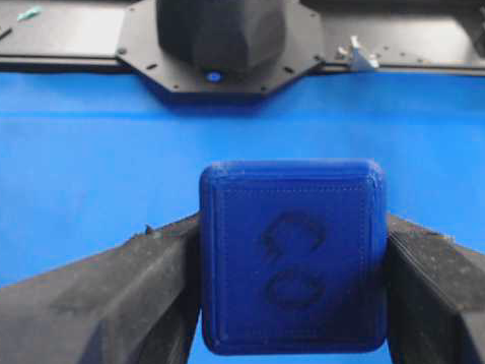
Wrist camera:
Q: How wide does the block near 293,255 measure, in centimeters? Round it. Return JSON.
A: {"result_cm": 4}
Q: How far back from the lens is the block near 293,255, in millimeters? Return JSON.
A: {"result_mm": 135}
